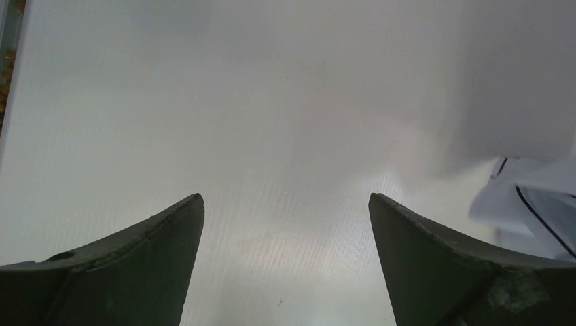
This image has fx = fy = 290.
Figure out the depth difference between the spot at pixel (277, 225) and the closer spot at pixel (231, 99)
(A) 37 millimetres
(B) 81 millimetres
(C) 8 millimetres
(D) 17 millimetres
A
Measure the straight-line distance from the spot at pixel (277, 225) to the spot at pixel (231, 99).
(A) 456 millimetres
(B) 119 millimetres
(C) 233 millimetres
B
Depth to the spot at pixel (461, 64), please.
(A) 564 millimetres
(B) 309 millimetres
B
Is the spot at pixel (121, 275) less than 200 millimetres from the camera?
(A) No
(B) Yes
B
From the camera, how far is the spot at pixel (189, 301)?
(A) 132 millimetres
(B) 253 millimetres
B
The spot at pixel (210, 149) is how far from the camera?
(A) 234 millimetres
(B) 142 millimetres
A
